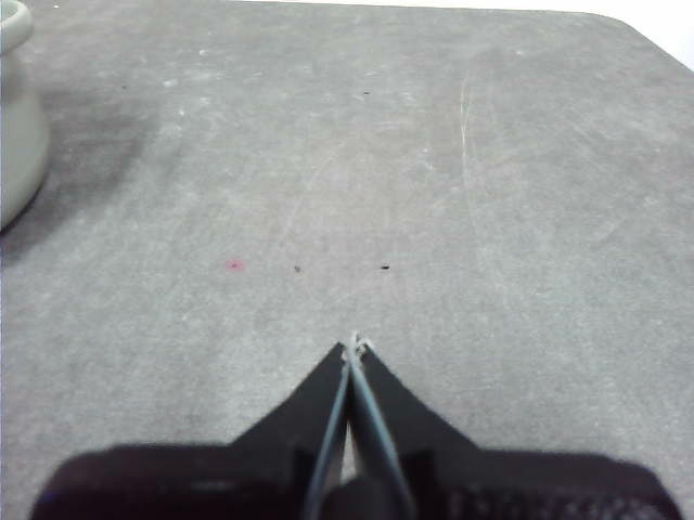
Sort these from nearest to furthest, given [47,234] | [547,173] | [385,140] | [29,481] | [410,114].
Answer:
[29,481] → [47,234] → [547,173] → [385,140] → [410,114]

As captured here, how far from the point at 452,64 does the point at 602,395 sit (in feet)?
1.336

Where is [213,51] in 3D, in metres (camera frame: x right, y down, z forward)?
(-0.152, -0.222, 0.525)

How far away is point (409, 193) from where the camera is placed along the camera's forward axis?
0.350 meters

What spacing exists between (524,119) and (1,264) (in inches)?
16.14

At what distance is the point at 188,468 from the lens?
53 mm

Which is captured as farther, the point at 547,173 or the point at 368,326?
the point at 547,173

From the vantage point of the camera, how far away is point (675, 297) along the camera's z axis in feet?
0.936

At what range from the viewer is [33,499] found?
187 millimetres

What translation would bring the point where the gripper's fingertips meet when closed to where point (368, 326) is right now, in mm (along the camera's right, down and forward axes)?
(7, 10, 125)

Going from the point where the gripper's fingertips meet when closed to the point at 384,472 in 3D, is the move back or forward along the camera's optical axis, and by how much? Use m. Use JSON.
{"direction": "back", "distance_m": 0.049}

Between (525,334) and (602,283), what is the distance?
0.226 feet

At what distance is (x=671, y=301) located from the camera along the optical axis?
28.2 centimetres

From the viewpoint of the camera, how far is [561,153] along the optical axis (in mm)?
402

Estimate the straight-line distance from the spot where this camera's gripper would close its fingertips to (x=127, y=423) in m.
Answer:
0.134

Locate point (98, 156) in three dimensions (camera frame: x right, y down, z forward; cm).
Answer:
(-19.1, -7.6, 36.5)

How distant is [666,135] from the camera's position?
1.413 feet

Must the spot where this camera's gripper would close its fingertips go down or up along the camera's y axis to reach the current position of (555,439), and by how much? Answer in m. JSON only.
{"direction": "down", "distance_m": 0.054}

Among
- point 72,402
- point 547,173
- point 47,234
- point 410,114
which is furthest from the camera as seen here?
point 410,114

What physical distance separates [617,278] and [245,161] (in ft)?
0.872

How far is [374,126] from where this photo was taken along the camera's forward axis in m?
0.422

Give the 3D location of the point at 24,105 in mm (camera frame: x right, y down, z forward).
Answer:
(-189, -87, 279)

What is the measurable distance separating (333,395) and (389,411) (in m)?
0.012

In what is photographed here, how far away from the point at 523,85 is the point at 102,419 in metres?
0.470

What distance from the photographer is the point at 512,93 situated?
0.484 meters

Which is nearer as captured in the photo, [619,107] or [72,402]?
[72,402]

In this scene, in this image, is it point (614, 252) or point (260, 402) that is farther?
point (614, 252)
